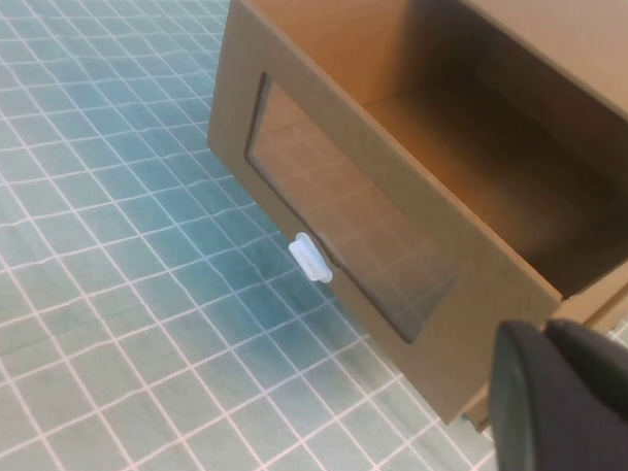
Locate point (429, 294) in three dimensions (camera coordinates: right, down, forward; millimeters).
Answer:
(67, 34, 362)

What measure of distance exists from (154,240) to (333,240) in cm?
21.2

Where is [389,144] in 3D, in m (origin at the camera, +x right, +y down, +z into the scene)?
(0.042, -0.051, 0.349)

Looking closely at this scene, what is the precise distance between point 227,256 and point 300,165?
180 millimetres

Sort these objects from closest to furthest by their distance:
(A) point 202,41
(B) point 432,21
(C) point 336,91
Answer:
(C) point 336,91 → (B) point 432,21 → (A) point 202,41

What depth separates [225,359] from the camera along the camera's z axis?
19.69 inches

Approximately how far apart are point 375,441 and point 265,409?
0.302ft

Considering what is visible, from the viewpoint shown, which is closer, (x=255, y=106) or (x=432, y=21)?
(x=255, y=106)

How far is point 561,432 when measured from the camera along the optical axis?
0.231 ft

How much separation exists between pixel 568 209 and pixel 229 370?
312 mm

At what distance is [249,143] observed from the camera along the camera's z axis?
0.481 m

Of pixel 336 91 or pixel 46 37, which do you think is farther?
pixel 46 37

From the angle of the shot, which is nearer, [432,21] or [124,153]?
[432,21]

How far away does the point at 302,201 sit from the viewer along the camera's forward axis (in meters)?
0.451

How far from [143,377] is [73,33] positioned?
1.710 ft

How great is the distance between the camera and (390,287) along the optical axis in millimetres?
393

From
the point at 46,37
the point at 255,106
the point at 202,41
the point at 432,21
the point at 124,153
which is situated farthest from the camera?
the point at 202,41

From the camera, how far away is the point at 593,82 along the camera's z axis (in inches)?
16.77

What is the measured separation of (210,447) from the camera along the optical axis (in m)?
0.439

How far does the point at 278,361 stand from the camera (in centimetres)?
51.8

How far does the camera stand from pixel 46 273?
501mm

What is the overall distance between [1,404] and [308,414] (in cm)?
21.9

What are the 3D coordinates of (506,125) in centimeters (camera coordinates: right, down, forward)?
(18.2, -10.4, 59.7)
